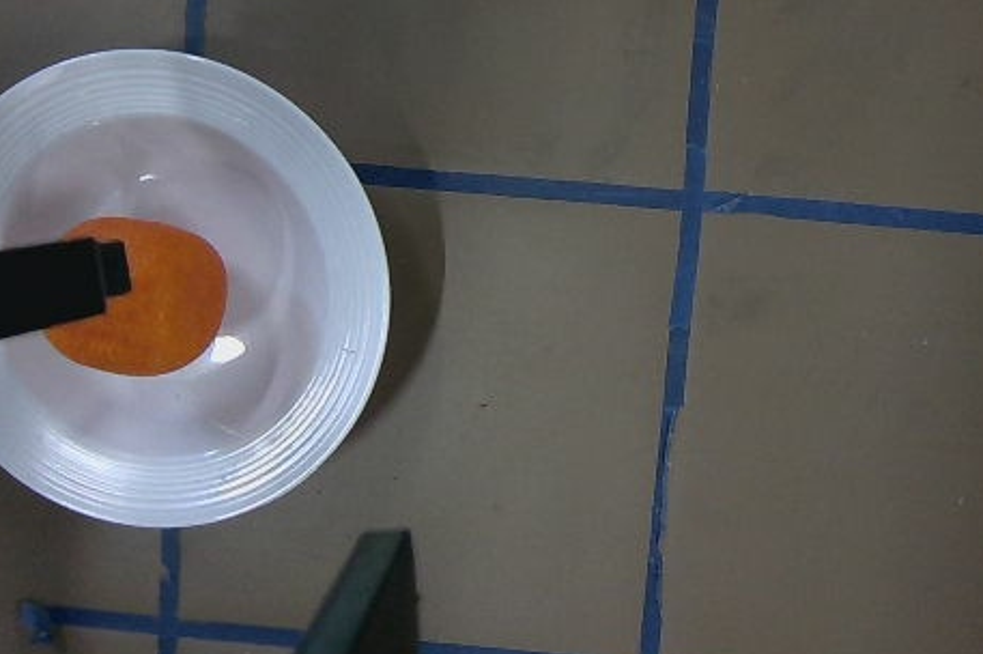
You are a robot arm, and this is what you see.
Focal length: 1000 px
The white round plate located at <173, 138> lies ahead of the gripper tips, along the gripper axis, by 12.3 inches.
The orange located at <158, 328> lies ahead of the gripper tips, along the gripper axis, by 10.5 inches.
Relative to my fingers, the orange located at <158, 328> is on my left.
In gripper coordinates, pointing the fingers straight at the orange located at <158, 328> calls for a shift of 8.6 inches to the left and 1.3 inches down.
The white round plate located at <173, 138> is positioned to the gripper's left.
